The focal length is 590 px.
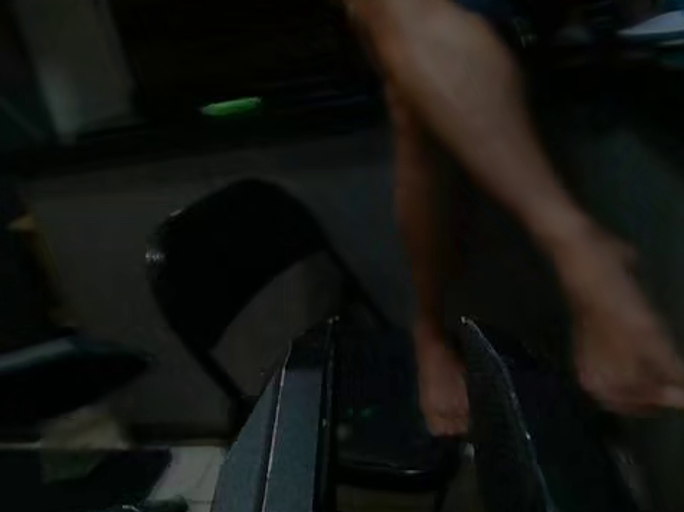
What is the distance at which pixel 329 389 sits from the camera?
0.284 ft

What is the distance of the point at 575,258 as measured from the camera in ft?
1.885

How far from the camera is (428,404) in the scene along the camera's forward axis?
858 mm

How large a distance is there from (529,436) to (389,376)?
92.0cm

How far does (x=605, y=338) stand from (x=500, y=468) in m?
0.506

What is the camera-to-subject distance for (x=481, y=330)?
0.104 metres

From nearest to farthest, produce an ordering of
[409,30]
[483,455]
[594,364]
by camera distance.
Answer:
1. [483,455]
2. [594,364]
3. [409,30]

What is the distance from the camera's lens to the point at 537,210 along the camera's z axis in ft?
1.991

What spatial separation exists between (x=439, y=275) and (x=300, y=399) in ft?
2.598

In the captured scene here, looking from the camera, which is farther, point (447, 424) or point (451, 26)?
point (447, 424)

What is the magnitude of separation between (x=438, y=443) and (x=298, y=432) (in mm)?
803

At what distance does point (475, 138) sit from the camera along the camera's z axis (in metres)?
0.643

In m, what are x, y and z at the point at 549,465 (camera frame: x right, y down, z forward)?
(0.026, 0.026, 0.073)

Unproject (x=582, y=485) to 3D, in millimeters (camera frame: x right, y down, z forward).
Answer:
(29, 28, 71)

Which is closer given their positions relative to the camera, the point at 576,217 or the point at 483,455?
the point at 483,455

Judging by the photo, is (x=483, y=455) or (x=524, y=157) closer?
(x=483, y=455)

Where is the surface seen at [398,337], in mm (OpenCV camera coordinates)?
(102, 148, 1078)

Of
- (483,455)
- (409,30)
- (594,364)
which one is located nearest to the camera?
(483,455)

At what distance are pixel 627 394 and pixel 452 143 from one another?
0.319m

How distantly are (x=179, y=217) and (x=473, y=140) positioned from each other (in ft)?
1.441

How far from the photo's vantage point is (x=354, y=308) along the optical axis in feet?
3.820

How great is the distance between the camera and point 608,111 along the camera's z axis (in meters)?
0.941

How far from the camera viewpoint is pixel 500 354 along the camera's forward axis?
0.309 feet
